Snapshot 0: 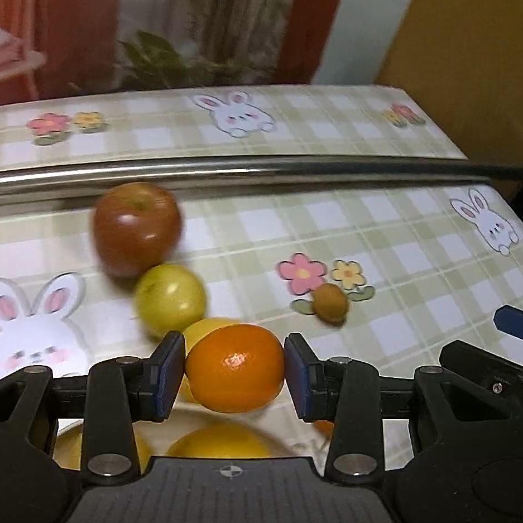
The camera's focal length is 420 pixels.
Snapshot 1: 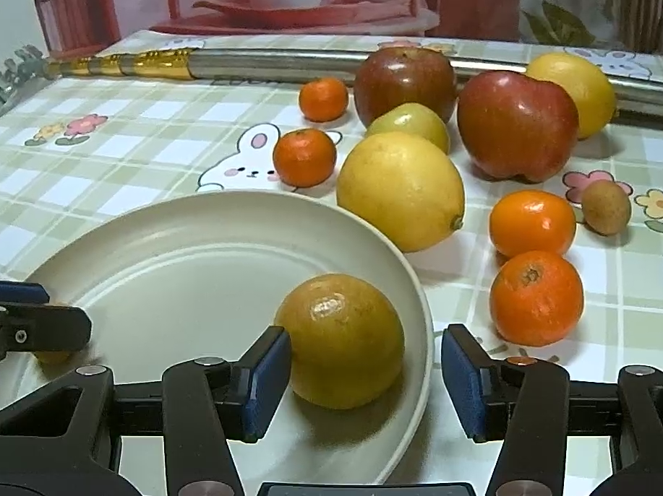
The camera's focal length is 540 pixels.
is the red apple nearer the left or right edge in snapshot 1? right
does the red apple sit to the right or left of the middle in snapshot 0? left
